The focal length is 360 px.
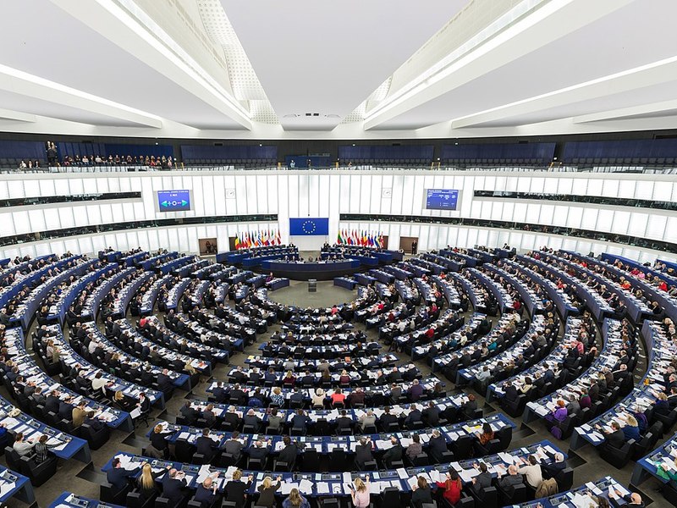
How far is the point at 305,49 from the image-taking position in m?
11.9

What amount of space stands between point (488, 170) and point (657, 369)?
2340 centimetres

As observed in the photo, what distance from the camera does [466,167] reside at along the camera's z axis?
34.4 m

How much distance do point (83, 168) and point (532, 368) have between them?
109ft

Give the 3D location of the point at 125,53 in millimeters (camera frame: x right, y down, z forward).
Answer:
(-6811, -6390, 11158)

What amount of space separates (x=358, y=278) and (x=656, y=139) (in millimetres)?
24856

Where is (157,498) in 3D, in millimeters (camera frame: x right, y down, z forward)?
(-3789, 5099, 7350)

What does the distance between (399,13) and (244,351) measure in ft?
45.8

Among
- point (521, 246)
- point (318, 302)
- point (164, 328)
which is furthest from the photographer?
point (521, 246)

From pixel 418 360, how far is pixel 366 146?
28.6 meters

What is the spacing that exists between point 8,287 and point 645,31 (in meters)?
28.0

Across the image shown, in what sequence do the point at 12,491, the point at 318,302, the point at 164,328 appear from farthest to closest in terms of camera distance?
the point at 318,302
the point at 164,328
the point at 12,491

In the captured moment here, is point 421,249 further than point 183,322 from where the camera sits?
Yes

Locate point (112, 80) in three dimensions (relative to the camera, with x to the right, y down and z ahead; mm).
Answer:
(-9243, -7087, 14208)

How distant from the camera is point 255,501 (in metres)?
8.04

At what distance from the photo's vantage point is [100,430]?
9.67m

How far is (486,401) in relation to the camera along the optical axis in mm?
12785

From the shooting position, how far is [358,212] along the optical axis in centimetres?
3722

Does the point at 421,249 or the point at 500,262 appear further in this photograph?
the point at 421,249

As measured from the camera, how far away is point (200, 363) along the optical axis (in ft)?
44.4

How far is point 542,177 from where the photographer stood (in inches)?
1224

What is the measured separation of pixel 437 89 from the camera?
706 inches

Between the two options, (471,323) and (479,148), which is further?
(479,148)
